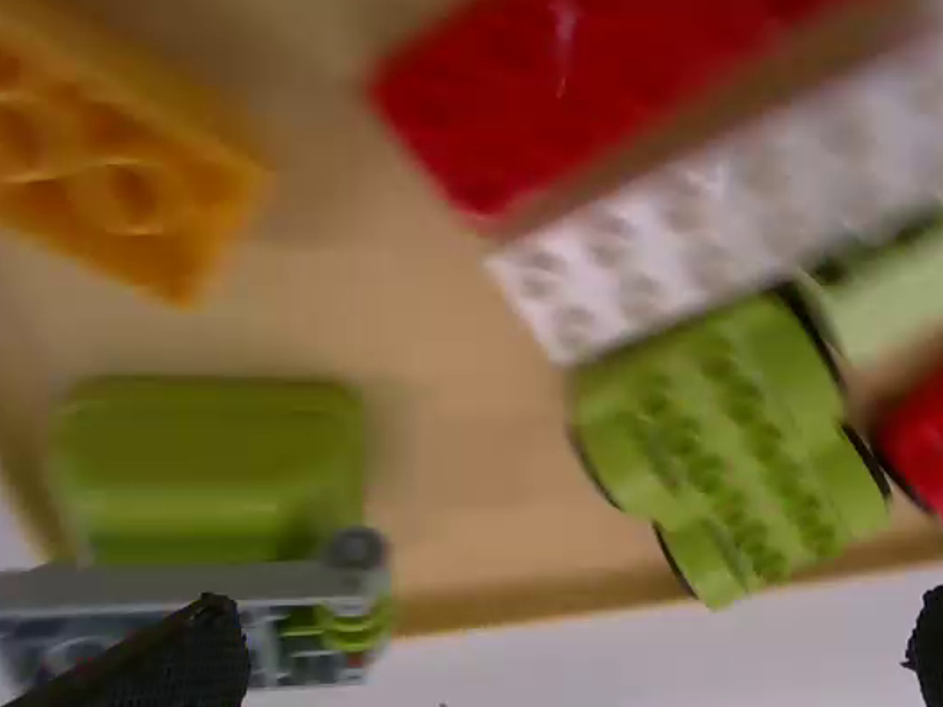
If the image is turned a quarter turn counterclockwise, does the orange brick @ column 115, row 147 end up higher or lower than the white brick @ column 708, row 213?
lower
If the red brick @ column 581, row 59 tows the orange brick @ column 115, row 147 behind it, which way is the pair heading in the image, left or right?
right
